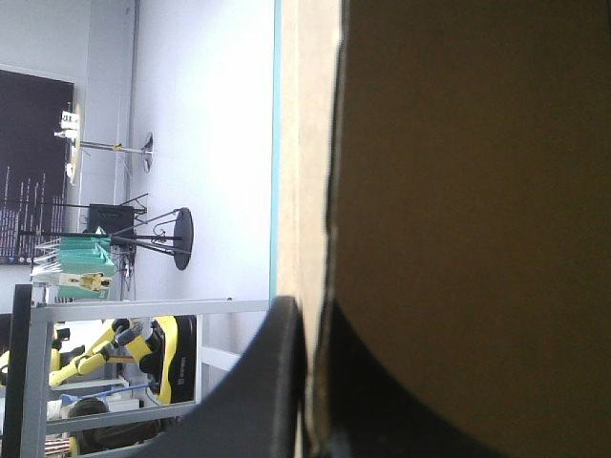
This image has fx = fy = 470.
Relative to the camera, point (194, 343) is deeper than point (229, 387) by 3.22 m.
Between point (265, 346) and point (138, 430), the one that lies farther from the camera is point (138, 430).
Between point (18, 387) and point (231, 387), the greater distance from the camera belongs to point (18, 387).
